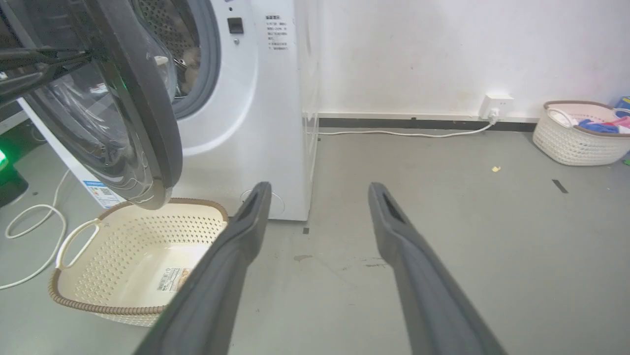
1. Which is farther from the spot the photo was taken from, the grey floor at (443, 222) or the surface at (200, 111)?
grey floor at (443, 222)
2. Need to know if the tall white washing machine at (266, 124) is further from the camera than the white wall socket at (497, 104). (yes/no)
no
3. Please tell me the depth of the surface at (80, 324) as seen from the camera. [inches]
19.2
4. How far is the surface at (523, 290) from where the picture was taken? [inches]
20.5
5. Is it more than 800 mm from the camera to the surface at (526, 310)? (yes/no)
no
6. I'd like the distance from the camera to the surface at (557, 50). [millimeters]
787
